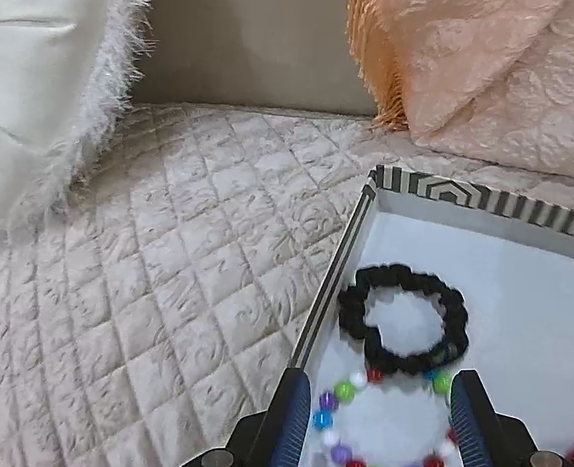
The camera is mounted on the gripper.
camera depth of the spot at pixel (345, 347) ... 8.2 in
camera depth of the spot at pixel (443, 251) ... 9.2 in
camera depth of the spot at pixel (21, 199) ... 11.4 in
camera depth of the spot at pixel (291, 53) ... 13.5 in
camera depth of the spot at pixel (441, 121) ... 11.1 in
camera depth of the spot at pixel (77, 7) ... 9.1 in
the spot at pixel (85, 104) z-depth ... 10.4 in
